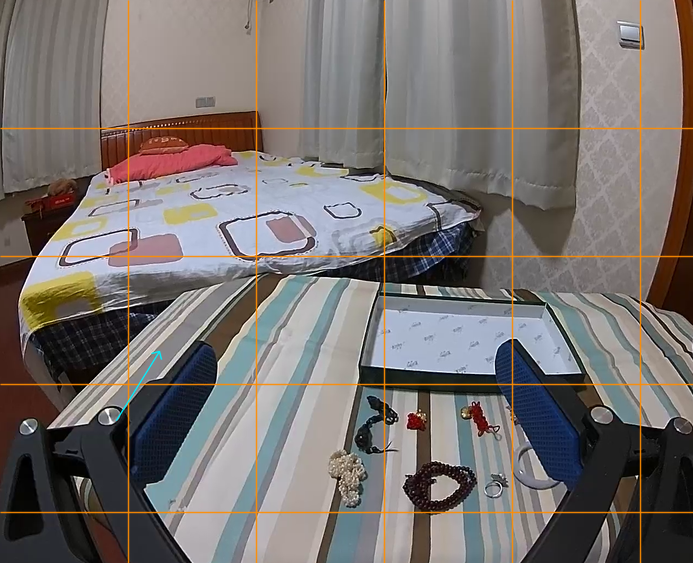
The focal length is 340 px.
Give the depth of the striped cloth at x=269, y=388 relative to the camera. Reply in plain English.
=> That's 43.4cm.
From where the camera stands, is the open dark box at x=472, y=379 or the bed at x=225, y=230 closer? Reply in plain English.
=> The open dark box is nearer the lens.
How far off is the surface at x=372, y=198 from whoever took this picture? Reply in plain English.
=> 118.4cm or so.
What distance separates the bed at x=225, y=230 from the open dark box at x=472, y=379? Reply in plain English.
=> It's about 73.2cm.
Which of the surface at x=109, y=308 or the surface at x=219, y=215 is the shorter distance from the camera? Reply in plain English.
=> The surface at x=109, y=308, by the look of it.
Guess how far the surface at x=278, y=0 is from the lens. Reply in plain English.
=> Estimated at 197.1cm.
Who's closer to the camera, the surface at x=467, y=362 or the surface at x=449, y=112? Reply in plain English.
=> The surface at x=467, y=362 is nearer.
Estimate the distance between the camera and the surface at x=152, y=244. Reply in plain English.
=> Roughly 75.3cm.
